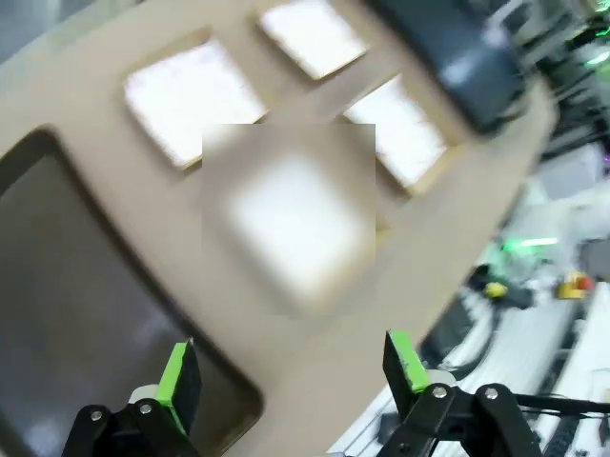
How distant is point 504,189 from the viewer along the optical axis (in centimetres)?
52.1

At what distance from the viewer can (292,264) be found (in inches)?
15.00

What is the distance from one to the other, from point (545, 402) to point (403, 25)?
2.259ft

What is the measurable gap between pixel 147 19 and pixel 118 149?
0.658 feet

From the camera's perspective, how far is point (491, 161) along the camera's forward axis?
0.521m

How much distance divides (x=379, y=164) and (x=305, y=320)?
0.729 feet

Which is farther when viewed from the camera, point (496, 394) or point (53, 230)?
point (53, 230)

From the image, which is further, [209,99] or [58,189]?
[209,99]

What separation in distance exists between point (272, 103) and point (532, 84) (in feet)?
2.169

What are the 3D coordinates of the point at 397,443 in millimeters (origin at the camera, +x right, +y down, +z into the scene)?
(25, 52, 73)

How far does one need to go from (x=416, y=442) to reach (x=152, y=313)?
0.305m

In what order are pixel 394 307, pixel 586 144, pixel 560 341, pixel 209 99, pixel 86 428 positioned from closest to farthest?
pixel 86 428
pixel 209 99
pixel 394 307
pixel 560 341
pixel 586 144

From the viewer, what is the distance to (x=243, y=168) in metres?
0.381

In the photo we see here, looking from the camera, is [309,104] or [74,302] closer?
[74,302]

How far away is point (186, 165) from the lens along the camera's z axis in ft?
1.182

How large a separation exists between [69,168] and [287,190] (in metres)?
0.251

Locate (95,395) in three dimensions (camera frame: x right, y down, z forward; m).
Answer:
(-0.208, 0.164, 0.284)

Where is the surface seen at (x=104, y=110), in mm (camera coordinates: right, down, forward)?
(-226, -144, 339)

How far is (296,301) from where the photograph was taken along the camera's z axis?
1.232 ft

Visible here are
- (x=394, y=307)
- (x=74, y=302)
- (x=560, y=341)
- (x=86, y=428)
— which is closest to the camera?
(x=86, y=428)

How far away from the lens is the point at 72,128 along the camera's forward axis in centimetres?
32.5

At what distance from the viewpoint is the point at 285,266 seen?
378mm

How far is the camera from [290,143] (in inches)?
15.93
